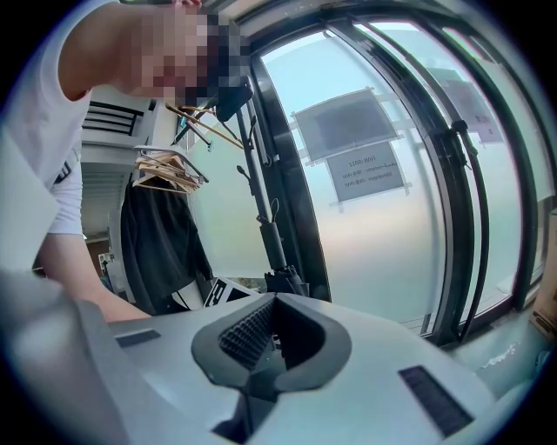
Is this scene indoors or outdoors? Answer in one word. Indoors
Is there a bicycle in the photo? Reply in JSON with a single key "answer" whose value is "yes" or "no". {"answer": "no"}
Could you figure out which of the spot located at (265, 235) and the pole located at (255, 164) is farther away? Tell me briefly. The pole is further away.
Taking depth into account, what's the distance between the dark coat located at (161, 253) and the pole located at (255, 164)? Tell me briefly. It comes to 642 mm.
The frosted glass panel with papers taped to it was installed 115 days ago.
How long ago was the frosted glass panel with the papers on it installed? 115 days ago
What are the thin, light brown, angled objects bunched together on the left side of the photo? They are clothes hangers.
